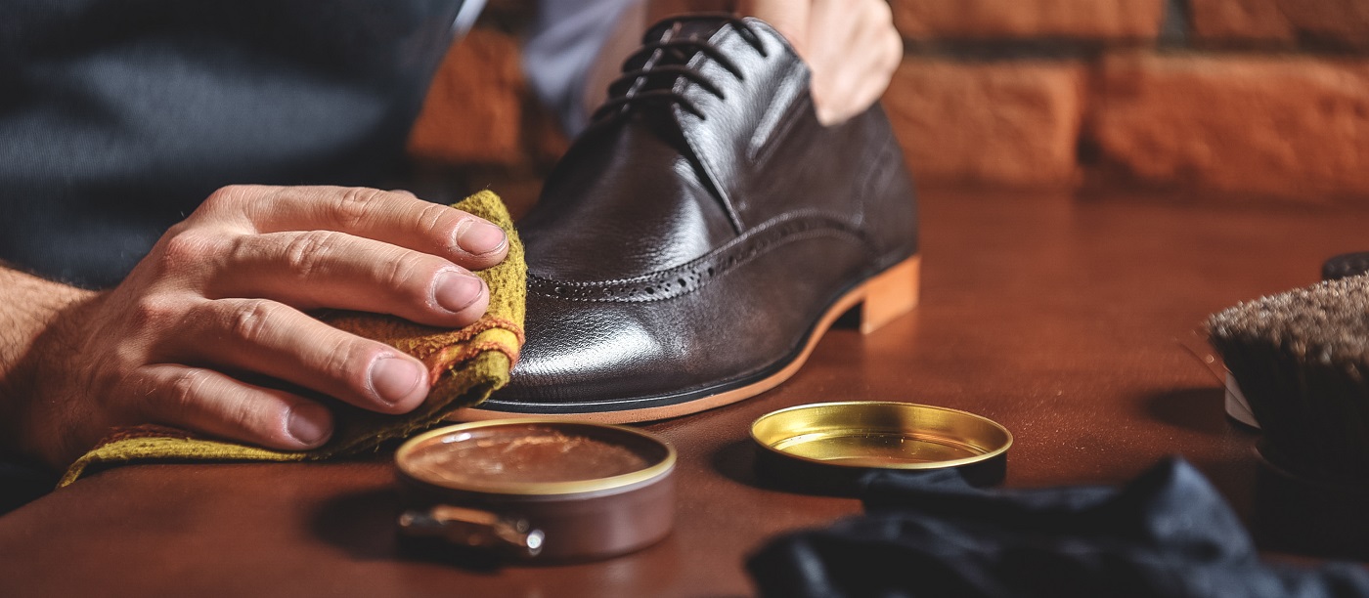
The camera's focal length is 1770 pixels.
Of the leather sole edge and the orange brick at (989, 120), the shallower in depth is the leather sole edge.
